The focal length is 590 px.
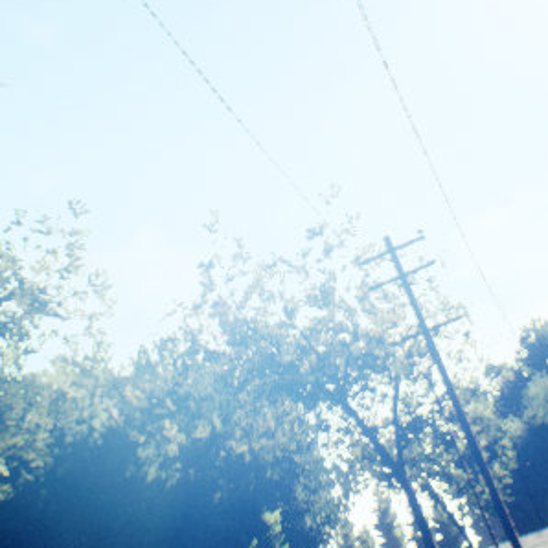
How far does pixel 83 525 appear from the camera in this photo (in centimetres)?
6436

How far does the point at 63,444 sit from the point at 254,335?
29.6m

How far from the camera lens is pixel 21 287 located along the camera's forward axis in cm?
2228

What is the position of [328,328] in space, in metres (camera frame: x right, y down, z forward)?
(3.79, 3.43, 41.01)

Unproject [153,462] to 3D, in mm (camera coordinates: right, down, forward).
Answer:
(-10878, 16735, 57294)

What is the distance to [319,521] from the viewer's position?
75.8 meters

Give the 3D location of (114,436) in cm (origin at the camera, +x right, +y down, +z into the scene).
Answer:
(-1655, 1652, 6553)

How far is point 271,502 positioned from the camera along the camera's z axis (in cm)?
7118

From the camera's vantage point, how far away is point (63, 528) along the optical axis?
2272 inches

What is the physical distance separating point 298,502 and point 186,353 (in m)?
22.1

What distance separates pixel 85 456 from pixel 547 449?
4869 centimetres

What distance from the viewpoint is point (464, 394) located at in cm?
4367

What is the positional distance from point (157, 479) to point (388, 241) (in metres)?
50.8

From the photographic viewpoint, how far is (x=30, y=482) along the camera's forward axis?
195ft

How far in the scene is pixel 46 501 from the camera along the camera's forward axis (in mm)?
57036

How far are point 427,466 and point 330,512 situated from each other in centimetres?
2231

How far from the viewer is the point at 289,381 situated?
42.5 metres

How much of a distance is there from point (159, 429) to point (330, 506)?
25.5 m
